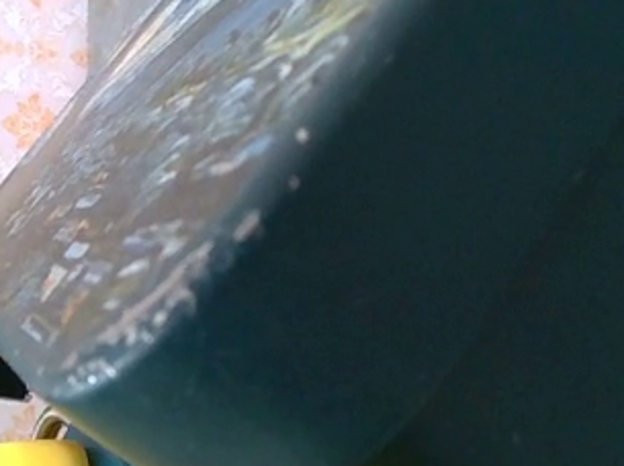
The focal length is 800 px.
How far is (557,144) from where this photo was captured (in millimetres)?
57

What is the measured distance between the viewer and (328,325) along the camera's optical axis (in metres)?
0.051

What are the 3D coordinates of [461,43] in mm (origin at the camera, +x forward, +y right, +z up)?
(54, 9, 12)

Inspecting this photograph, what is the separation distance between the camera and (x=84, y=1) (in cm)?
75.2

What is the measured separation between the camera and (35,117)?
0.720 m

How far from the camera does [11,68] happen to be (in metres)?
0.716

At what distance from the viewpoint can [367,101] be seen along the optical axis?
0.052 meters

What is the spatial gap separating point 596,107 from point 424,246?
0.052 ft

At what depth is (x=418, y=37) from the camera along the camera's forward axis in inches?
2.08

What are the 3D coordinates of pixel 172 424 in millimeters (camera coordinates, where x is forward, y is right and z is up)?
(51, -9, -13)

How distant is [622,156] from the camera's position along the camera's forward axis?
0.061 meters

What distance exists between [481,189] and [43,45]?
2.437 ft

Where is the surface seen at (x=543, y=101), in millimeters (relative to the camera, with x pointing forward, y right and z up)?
(56, 15, 9)

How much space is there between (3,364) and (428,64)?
0.550ft

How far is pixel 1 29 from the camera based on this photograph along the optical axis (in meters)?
0.715
